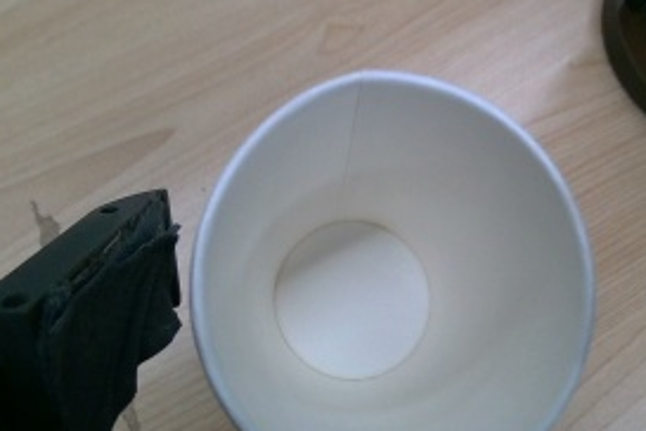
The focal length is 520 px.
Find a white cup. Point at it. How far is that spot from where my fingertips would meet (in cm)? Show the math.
Where the fingertips would meet: pixel (406, 238), depth: about 11.4 cm
White cup: pixel (391, 266), depth: about 18.3 cm
Ahead = object depth - fingertip depth = 18.3 - 11.4 = 6.9 cm
Right of the fingertips: about 0.1 cm
Down from the fingertips: about 1.5 cm
Distance = sqrt(ahead^2 + right^2 + down^2) = sqrt(6.9^2 + 0.1^2 + 1.5^2) = 7.1 cm
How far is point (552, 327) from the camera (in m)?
0.102
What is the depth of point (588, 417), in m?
0.177
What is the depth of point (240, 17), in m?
0.201
